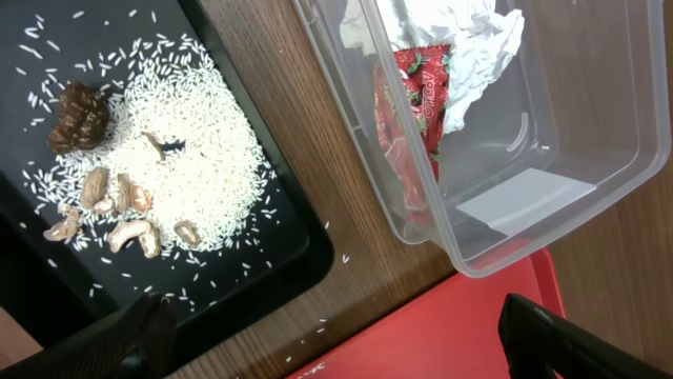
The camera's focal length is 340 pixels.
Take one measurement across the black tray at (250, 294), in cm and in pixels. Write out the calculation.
True size ≈ 17.5 cm
Opposite edges: (14, 226), (249, 96)
Apparent size = √((249 − 14)² + (226 − 96)²) = 269 px
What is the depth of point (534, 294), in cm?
37.3
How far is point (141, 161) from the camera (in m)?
0.234
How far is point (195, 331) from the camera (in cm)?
26.4
